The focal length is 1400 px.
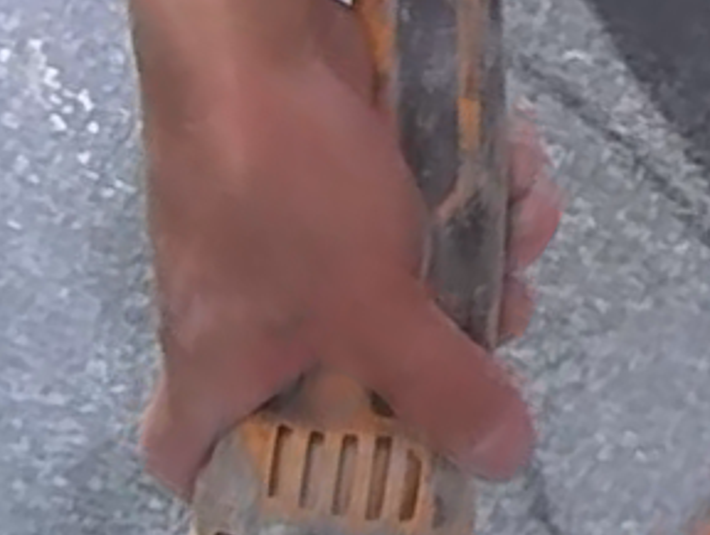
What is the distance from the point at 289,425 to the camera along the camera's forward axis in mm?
326

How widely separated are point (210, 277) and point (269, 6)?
0.060m

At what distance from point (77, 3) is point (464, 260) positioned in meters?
0.257

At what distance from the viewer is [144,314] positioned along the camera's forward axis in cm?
49.4

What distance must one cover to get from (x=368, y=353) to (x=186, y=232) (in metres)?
0.049

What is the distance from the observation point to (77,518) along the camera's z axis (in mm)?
471

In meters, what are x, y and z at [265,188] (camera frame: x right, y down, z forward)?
(-0.019, -0.016, 0.290)

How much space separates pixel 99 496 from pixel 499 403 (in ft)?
0.658

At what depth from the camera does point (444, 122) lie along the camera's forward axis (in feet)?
1.052

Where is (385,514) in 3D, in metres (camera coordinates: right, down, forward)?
(0.007, 0.055, 0.322)

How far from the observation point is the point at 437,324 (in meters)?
0.310

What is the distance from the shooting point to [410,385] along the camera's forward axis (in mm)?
316

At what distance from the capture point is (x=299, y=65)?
0.963ft

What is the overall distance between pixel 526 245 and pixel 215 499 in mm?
96

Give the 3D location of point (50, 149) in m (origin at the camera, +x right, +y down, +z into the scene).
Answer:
(-0.112, -0.043, 0.506)

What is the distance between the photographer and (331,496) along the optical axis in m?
0.319

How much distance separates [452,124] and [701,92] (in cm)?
25.2

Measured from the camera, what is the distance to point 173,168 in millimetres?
301
